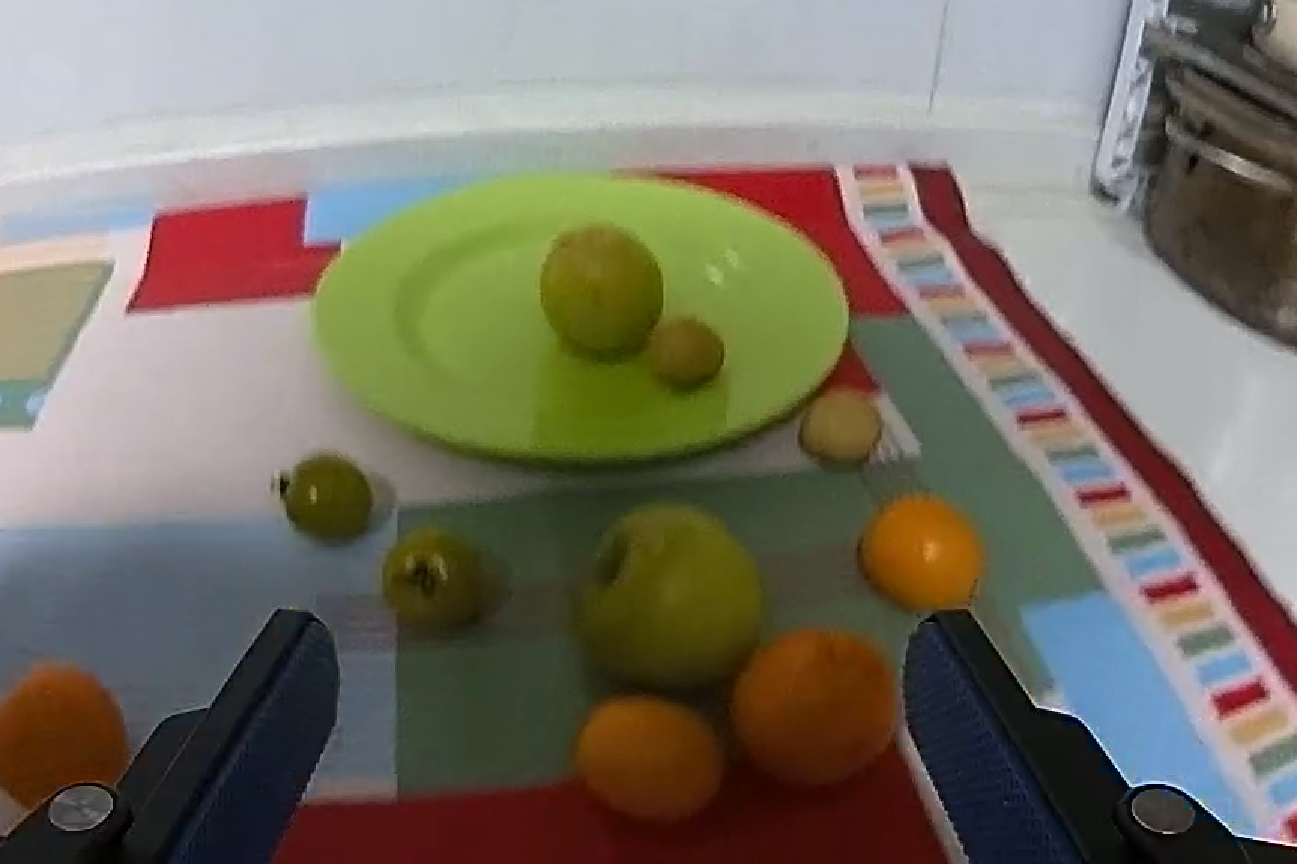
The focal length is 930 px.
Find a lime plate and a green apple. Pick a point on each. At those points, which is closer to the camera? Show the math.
Lime plate: at (427, 311), depth ≈ 39.0 cm
Green apple: at (603, 290), depth ≈ 34.5 cm
Comparison: 34.5 < 39.0
Closer to the camera: green apple
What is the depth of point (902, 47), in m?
0.49
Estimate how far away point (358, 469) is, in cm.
28.6
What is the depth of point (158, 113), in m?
0.44
